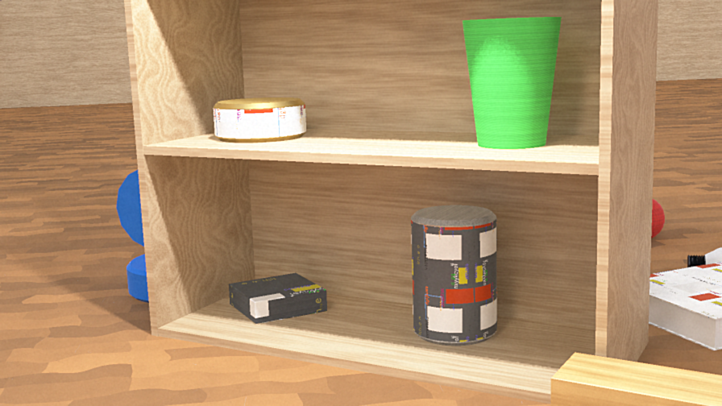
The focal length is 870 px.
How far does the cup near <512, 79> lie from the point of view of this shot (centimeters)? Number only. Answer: 66.4
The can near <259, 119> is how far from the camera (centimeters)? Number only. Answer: 77.2
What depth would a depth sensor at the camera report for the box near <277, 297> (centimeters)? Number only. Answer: 82.6
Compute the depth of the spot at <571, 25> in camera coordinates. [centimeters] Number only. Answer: 74.2
